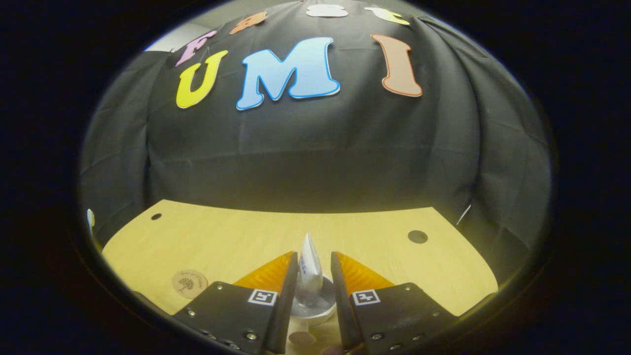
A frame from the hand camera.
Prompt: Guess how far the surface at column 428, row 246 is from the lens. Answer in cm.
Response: I'd estimate 28.3 cm.

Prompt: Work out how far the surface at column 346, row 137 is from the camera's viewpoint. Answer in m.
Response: It's roughly 0.437 m from the lens.

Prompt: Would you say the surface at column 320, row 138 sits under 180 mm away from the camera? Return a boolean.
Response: False

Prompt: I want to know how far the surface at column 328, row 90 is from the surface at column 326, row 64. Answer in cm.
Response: ~11.3 cm

